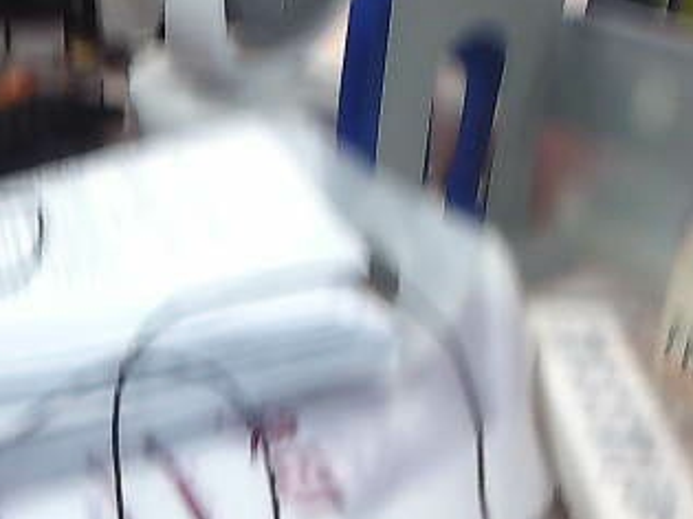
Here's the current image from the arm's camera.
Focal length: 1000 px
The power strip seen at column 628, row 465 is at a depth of 53.3cm.
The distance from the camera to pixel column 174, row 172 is 68.3cm.
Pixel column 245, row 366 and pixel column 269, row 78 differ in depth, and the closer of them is pixel column 245, row 366.
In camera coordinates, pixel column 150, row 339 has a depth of 51.9cm.
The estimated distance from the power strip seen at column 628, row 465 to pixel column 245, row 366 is 19.7cm.
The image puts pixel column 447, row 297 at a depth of 61.0cm.
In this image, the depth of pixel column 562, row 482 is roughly 55.0cm.
